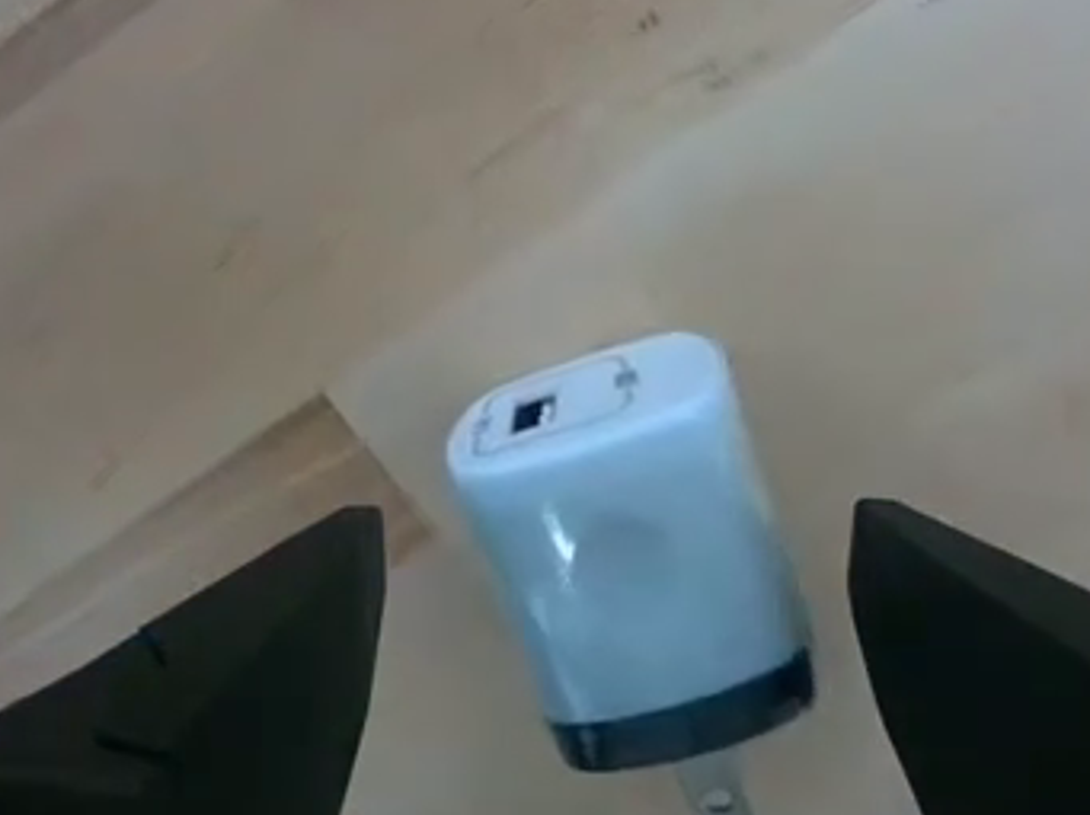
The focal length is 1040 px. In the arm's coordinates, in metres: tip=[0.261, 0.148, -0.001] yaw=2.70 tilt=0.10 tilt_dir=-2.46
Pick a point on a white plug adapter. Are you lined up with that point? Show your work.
White plug adapter: at (637, 554)
Going straight down, the gripper lands at: (622, 541)
Gap right in the image ≈ 0.000 m
Gap up in the image ≈ 0.005 m
Image right, in the arm's axes = (cos(yaw), sin(yaw)) = (cos(2.70), sin(2.70)) = (-0.904, 0.427)
Image up, in the arm's axes = (-sin(yaw), cos(yaw)) = (-0.427, -0.904)
Move = gap right × image right + gap up × image up = 0.000 × (-0.904, 0.427) + 0.005 × (-0.427, -0.904) = (-0.002, -0.005) m
New position = tip + move = (0.261, 0.148) + (-0.002, -0.005) = (0.259, 0.143) m
Distance to move = √((-0.002)² + (-0.005)²) = 0.005 m
Lined up (within 0.02 m)? 0.005 < 0.02, so yes
